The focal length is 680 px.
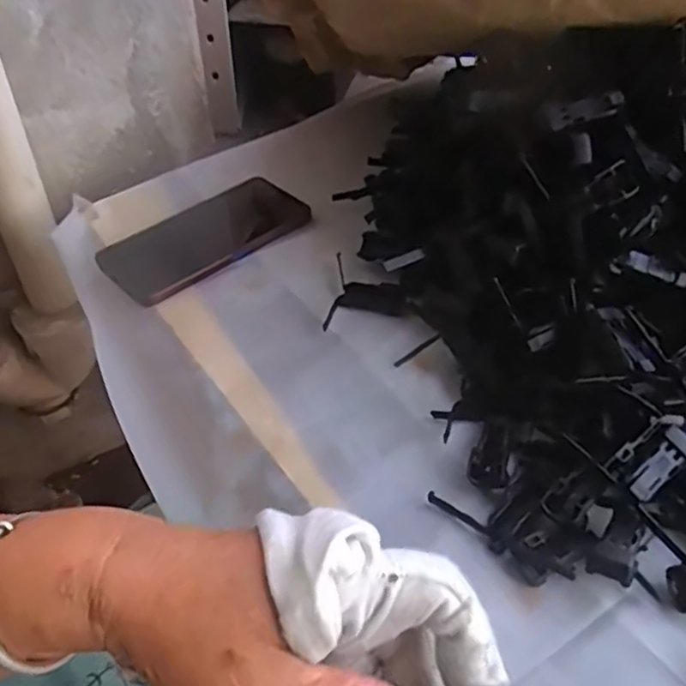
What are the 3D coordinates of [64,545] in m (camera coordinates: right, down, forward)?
(-0.098, 0.071, 0.241)

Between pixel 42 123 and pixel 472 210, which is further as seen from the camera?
pixel 42 123

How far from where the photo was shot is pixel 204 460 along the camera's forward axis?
41.5cm

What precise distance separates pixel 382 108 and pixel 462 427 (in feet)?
1.30

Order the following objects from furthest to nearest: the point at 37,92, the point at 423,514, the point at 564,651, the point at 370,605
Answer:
the point at 37,92
the point at 423,514
the point at 564,651
the point at 370,605

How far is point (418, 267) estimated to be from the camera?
491mm

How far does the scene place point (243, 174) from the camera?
2.025 ft

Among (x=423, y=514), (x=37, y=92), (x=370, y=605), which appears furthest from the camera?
(x=37, y=92)

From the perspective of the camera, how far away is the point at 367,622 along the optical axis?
0.742 ft

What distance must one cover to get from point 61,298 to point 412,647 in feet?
1.91

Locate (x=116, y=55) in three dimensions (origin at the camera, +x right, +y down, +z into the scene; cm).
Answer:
(-20.7, -26.2, 62.4)

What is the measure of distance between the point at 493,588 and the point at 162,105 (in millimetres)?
556

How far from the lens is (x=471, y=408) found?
0.41 meters

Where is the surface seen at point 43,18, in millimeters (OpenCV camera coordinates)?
(-250, -271, 572)

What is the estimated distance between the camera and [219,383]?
45.3 centimetres

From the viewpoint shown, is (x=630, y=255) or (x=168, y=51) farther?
(x=168, y=51)

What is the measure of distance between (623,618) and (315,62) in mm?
559

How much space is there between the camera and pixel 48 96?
61.3 cm

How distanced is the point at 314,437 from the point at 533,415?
13.1cm

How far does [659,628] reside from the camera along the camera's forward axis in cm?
32.5

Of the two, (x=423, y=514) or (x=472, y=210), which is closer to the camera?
(x=423, y=514)

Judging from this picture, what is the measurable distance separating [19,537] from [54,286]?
1.623 ft

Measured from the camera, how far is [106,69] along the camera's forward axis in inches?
24.79
